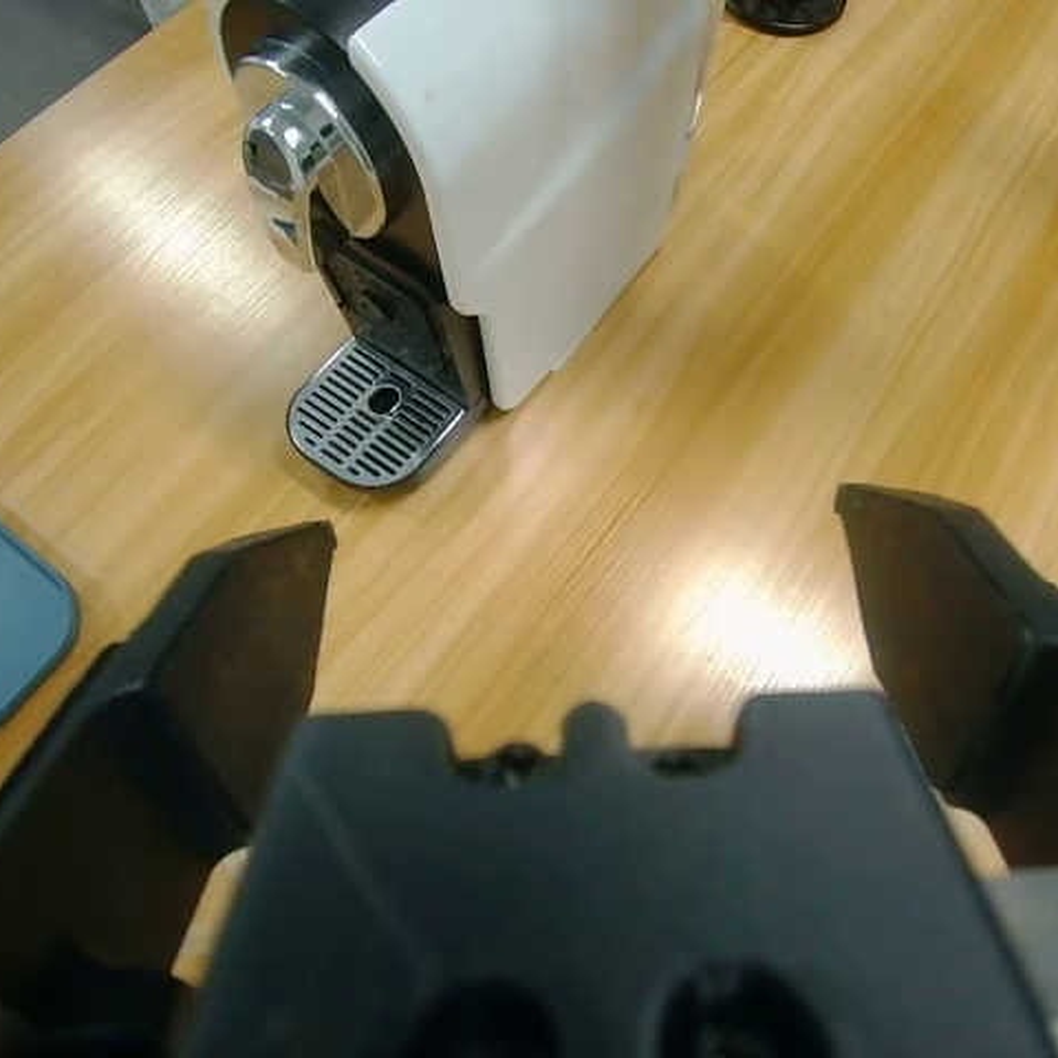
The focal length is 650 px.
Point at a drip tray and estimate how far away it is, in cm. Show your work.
Position in the image: (369, 419)
Edge pixels: (307, 384), (433, 460)
Size in the image = √((433 − 307)² + (460 − 384)²) = 147 px
Real size ≈ 8.5 cm
Distance from the camera = focal length × real size / size in the image = 650 × 8.5 / 147 = 37.6 cm
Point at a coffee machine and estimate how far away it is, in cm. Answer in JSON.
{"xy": [466, 159], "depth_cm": 23.1}
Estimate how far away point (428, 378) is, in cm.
37.0
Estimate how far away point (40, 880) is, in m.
0.060
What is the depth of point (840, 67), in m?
0.507
